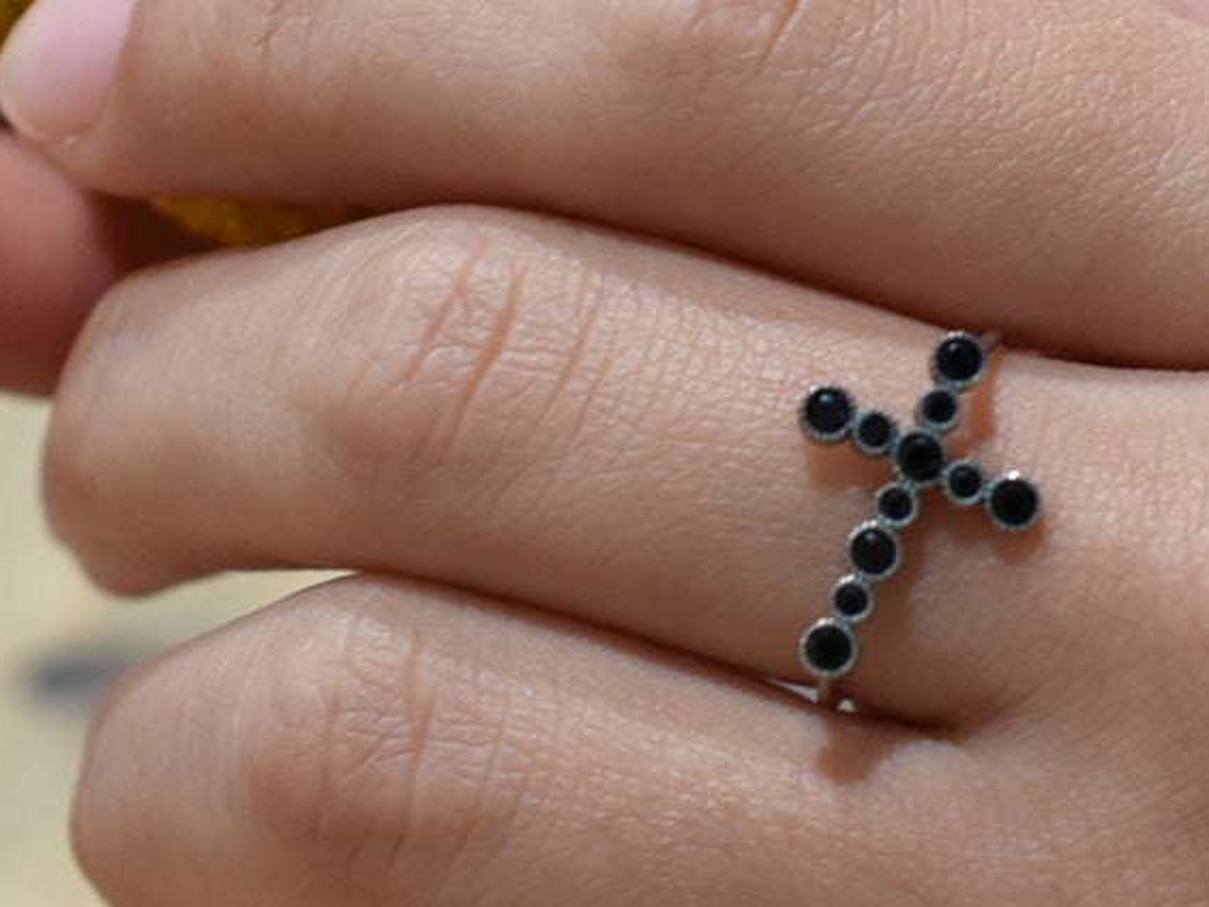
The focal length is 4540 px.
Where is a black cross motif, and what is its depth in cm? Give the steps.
Location: (903, 487)
Endpoints: (819, 678), (972, 335)
Size in pixels = sqrt((972 - 819)^2 + (678 - 335)^2) = 376 px
True size: about 1.8 cm
Depth = focal length * true size / size in pixels = 4540 * 1.8 / 376 = 21.7 cm
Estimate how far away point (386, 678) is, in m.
0.217
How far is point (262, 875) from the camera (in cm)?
22.0
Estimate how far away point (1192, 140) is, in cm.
21.7
